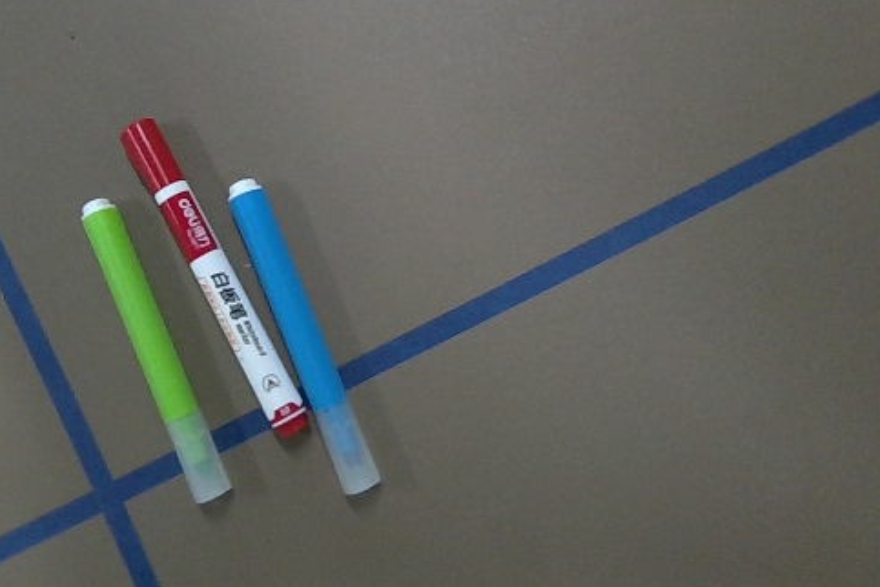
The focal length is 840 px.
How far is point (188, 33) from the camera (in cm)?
36.4
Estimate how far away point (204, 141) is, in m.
0.36
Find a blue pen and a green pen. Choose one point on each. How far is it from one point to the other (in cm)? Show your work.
Blue pen: at (250, 203), depth ≈ 34.0 cm
Green pen: at (104, 225), depth ≈ 34.5 cm
Difference across the image ≈ 6.1 cm
Depth difference = 34.5 − 34.0 = 0.5 cm
Distance = √(difference across the image² + depth difference²) = √(6.1² + 0.5²) = 6.1 cm
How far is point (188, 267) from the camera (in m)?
0.35
